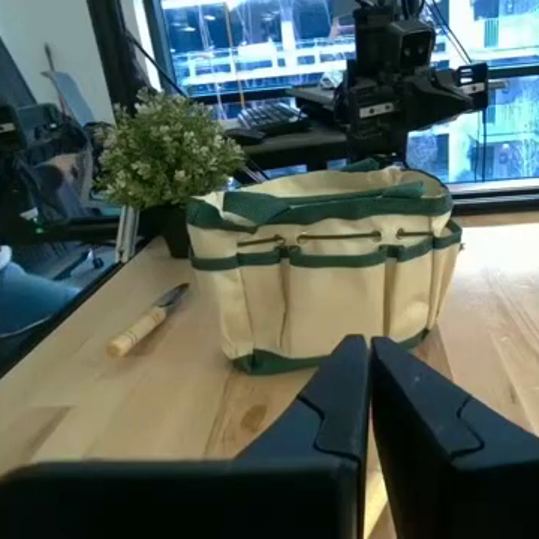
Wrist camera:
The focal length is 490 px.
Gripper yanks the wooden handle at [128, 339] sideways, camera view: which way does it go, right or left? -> right
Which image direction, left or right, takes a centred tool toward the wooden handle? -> left
